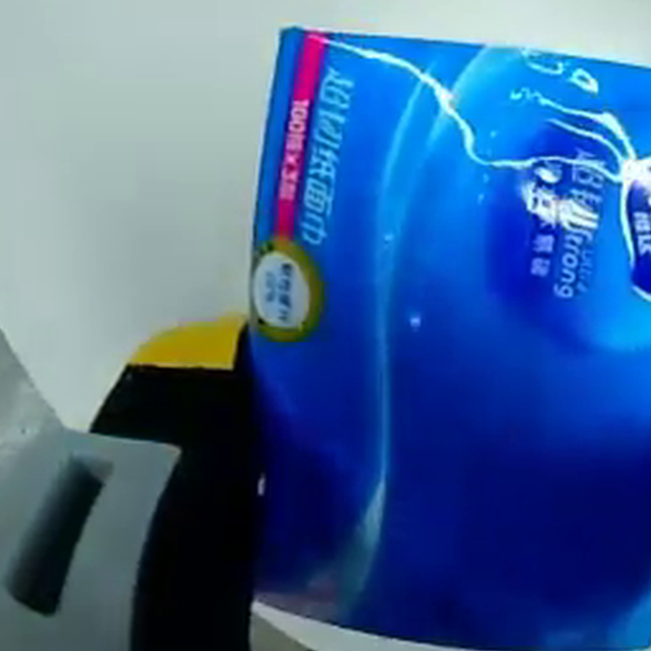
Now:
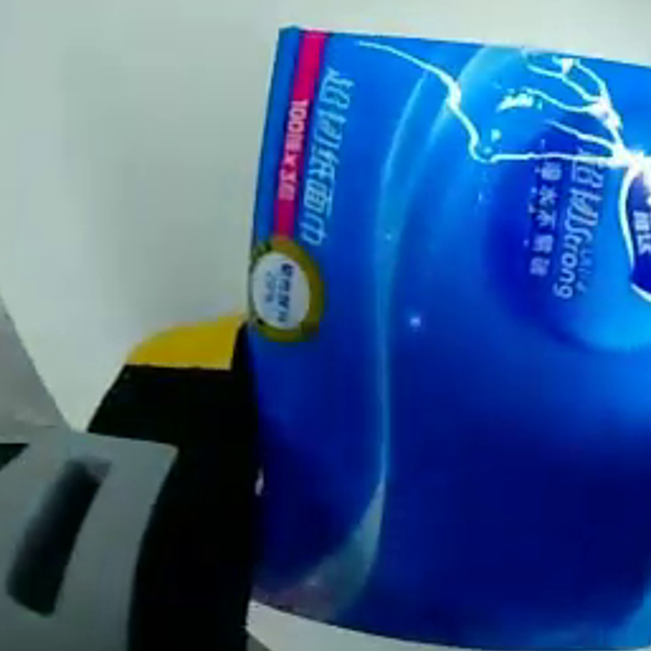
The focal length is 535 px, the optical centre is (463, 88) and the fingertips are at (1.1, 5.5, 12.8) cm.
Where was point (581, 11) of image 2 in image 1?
[554, 7]
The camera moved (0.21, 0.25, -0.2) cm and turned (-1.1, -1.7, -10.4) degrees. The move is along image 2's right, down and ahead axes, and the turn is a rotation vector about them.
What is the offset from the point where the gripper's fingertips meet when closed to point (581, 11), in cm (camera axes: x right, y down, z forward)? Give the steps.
Match in image 1: (554, 7)
Lens distortion: small
With the camera's turn undone = (554, 7) rotated by (1.1, 1.7, 10.4) degrees = (585, 15)
Disparity in x = 585 - 581 = 4 px, too small to triangulate
Depth by eye ≈ 14.6 cm
Right of the camera = (x - centre x) × depth / focal length = (581 - 463) × 14.6 / 535 = 3.2 cm
Down from the camera = (y - centre y) × depth / focal length = (11 - 88) × 14.6 / 535 = -2.1 cm
From the fingertips = (right, down, depth) - fingertips = (3.2, -2.1, 14.6) - (1.1, 5.5, 12.8) = (2.1, -7.6, 1.8) cm
Is that point where the fingertips would close? no
